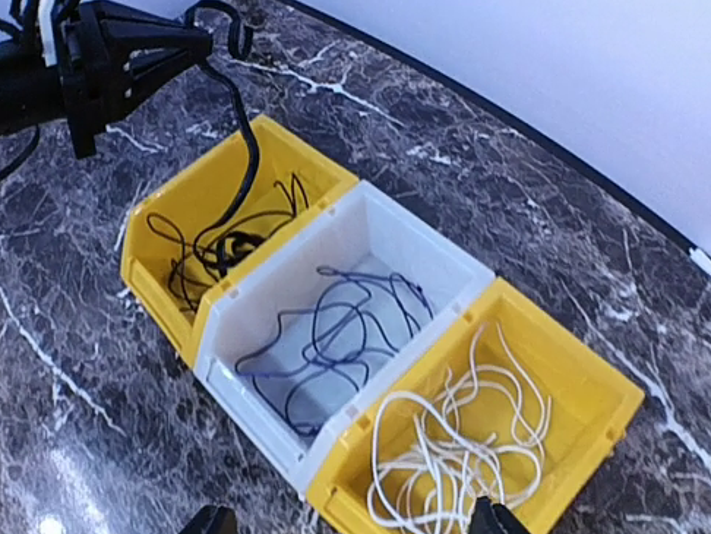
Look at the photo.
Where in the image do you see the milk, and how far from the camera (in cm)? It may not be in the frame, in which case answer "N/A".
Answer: N/A
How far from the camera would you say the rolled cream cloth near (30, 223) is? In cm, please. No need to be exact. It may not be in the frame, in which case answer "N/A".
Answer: N/A
So is point (493, 22) further from the camera than 100 cm, would you say? True or false?
Answer: false
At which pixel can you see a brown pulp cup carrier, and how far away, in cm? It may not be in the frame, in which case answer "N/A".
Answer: N/A
distance from camera to point (584, 277)? In cm, please. No need to be exact.
Answer: 39
Which lies at the greater depth: the white bin near (401, 217) or point (24, 337)? It may not be in the frame, in which case answer "N/A".
Answer: point (24, 337)
